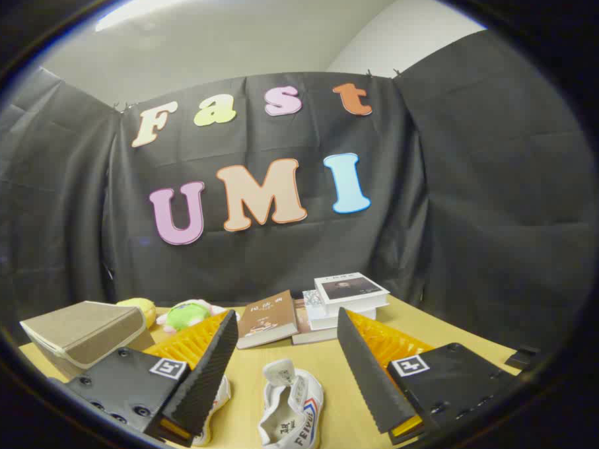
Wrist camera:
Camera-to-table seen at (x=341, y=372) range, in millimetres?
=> 317 mm
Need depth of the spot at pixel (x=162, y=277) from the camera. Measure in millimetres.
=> 908 mm
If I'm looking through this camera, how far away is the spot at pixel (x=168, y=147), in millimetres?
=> 986 mm
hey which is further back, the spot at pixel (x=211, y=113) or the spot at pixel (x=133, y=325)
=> the spot at pixel (x=211, y=113)
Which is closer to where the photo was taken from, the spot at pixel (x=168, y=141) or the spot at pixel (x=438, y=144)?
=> the spot at pixel (x=438, y=144)
